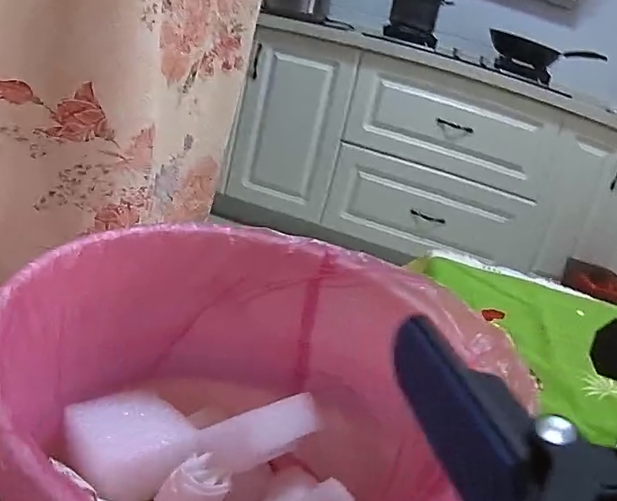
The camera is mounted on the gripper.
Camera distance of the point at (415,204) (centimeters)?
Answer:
180.6 cm.
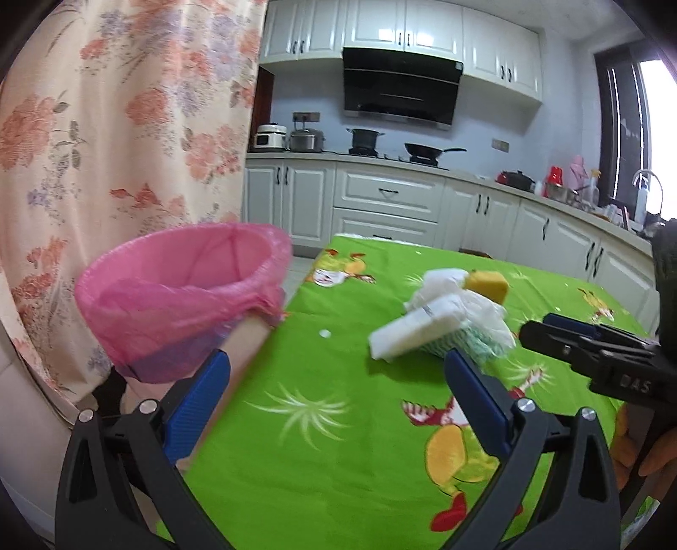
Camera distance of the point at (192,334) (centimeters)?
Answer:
15.8 cm.
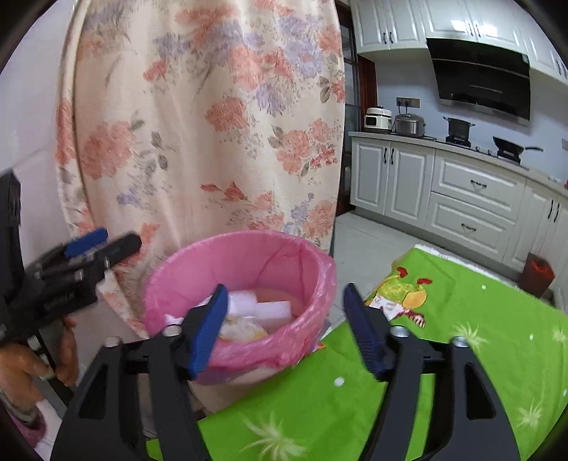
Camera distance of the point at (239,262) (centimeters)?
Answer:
38.6 cm.
